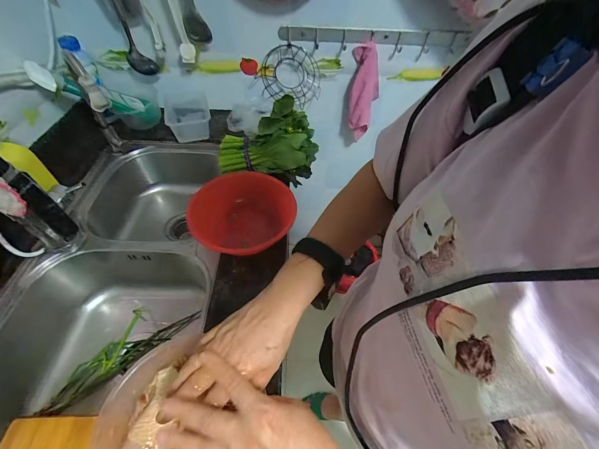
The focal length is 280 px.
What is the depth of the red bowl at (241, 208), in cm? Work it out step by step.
Endpoints: (186, 211), (297, 211)
Real span: about 23.1 cm
Apparent span = 297 - 186 = 111 px
Distance = focal length * real span / apparent span = 280 * 23.1 / 111 = 58.3 cm
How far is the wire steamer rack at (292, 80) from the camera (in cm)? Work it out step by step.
Endpoints: (300, 45), (300, 109)
Real span: about 20.4 cm
Apparent span = 109 - 45 = 64 px
Distance = focal length * real span / apparent span = 280 * 20.4 / 64 = 89.2 cm
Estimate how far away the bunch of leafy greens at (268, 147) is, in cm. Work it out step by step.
Endpoints: (219, 145), (318, 145)
Real span: about 22.8 cm
Apparent span = 318 - 219 = 99 px
Distance = focal length * real span / apparent span = 280 * 22.8 / 99 = 64.5 cm
